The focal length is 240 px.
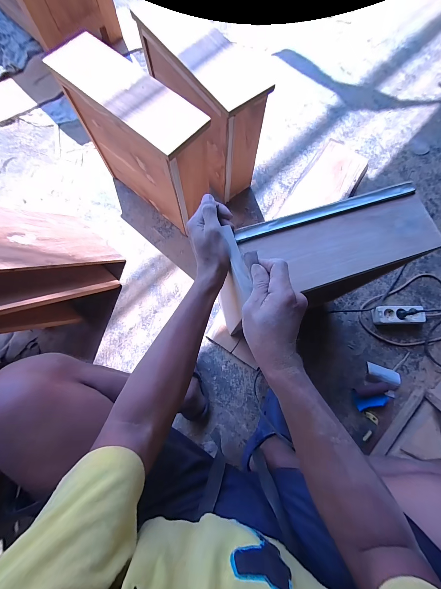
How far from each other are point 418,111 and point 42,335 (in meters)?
1.688

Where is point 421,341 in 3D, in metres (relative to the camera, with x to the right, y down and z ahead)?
(0.652, 0.152, 0.770)

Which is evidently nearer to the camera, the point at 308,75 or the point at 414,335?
the point at 414,335

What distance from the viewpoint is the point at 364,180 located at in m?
0.920

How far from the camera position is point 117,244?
2.723 feet

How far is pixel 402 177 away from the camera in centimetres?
91.9

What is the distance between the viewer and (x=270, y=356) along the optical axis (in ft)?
0.930

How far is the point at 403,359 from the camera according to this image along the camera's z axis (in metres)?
0.758

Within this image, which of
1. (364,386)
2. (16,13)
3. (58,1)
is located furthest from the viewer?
(16,13)

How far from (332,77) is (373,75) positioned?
17.8 cm

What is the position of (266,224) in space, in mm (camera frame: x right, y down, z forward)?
(78, -118, 401)

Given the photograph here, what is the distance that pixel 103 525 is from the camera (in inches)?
7.95

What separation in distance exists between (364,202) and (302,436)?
385 millimetres

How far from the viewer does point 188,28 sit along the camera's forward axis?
121.5 cm

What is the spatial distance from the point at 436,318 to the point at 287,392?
2.614ft

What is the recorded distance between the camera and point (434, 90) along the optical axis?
41.07 inches

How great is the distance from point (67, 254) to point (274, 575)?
0.734m

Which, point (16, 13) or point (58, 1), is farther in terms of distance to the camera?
point (16, 13)

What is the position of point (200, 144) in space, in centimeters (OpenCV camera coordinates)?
(-4.9, -36.1, 57.2)

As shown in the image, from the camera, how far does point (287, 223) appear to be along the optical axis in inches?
15.79

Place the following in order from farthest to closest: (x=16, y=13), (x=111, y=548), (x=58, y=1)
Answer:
(x=16, y=13), (x=58, y=1), (x=111, y=548)

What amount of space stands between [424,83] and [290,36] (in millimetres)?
674

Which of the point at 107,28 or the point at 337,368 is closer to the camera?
the point at 337,368
